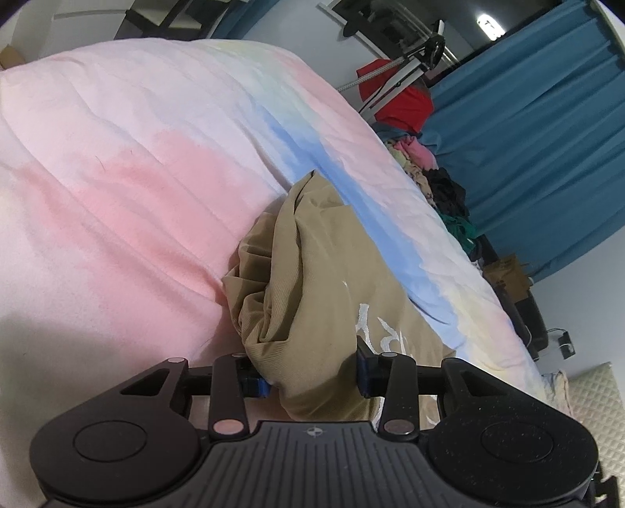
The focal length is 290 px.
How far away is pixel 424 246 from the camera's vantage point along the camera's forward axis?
0.517 m

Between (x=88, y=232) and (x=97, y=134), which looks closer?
(x=88, y=232)

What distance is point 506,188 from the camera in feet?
5.010

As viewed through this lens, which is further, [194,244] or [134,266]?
[194,244]

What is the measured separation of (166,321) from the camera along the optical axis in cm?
14.0

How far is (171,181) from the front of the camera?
0.593 ft

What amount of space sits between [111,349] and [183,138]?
17.9cm

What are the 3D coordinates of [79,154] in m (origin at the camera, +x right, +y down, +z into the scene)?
(-0.154, -0.075, 0.130)

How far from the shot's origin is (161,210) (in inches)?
6.57

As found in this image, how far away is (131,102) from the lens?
17.9cm

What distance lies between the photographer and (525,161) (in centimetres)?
138.7

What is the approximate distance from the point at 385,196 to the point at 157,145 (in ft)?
1.306

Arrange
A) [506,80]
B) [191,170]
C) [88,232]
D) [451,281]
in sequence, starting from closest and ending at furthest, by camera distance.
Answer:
1. [88,232]
2. [191,170]
3. [451,281]
4. [506,80]

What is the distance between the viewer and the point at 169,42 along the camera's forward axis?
0.263 m

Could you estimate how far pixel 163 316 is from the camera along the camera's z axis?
0.140 meters

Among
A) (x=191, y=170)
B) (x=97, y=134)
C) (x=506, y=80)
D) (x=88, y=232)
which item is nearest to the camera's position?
(x=88, y=232)

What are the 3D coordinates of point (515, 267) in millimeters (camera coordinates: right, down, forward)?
(1307, -19, 1577)

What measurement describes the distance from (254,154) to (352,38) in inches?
64.99

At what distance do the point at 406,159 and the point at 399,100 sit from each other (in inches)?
12.33

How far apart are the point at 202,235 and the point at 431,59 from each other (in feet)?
3.971

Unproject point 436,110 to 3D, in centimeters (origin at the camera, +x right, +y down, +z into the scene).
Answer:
(68.3, -90.5, 135.7)

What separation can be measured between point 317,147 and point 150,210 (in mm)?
287

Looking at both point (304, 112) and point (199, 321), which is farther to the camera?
point (304, 112)
